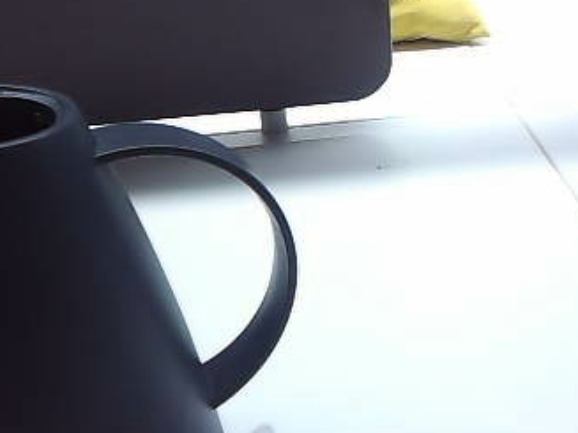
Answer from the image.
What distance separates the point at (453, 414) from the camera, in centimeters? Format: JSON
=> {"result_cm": 36.0}
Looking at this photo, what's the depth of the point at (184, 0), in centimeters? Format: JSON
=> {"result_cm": 61.0}
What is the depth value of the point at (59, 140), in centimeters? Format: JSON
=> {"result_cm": 25.2}
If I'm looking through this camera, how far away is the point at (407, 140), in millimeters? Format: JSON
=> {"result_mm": 633}
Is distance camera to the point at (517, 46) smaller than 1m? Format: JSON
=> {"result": true}
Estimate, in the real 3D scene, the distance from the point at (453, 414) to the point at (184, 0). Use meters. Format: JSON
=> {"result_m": 0.387}
